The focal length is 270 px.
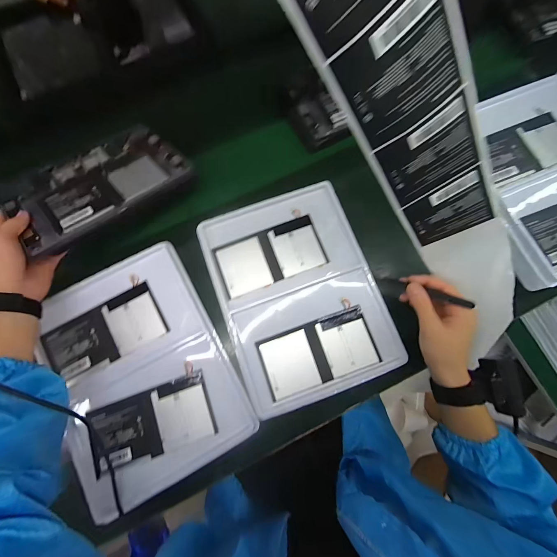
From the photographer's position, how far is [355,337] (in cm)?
41.4

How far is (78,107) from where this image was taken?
0.522m

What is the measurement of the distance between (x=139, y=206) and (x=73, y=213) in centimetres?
11.0

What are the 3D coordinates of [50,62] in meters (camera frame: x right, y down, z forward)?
(-0.457, -0.434, 0.535)

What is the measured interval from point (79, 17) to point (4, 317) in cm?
67.2

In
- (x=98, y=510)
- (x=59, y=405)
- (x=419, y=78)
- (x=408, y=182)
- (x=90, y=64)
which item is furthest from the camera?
(x=90, y=64)

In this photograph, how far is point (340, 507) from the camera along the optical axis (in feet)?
0.968

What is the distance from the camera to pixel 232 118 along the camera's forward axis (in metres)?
0.510

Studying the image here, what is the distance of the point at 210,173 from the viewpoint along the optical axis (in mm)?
526

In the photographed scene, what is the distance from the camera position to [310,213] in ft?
1.488

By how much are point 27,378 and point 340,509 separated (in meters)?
0.378

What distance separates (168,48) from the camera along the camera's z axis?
0.572 metres

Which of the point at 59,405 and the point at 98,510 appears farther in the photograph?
the point at 98,510

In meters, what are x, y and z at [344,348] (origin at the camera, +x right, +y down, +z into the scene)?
(0.101, 0.107, 0.410)

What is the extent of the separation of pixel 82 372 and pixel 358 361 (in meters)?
0.410

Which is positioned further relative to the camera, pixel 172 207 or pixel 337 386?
pixel 172 207

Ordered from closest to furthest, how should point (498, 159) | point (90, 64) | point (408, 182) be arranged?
point (408, 182) < point (498, 159) < point (90, 64)

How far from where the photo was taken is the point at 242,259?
1.445ft

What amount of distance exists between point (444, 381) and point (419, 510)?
14.7 cm

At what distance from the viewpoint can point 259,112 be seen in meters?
0.510

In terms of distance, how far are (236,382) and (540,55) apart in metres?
0.809

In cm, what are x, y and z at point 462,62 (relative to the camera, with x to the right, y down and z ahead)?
(13.4, -15.8, 19.4)

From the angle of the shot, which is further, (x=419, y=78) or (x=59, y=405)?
(x=59, y=405)
